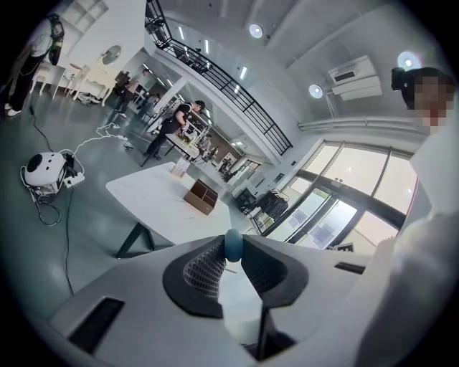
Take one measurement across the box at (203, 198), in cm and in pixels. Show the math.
Real size ≈ 20.2 cm
Edges: (190, 188), (213, 206)
Size in the image = sqrt((213 - 190)^2 + (206 - 188)^2) = 29 px
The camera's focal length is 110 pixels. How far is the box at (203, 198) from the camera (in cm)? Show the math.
Depth = focal length * real size / size in the image = 110 * 20.2 / 29 = 76.6 cm
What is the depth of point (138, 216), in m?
0.31
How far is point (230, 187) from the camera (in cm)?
550.2
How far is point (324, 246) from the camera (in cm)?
170.1
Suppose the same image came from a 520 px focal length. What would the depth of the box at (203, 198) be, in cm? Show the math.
Depth = focal length * real size / size in the image = 520 * 20.2 / 29 = 362.2 cm
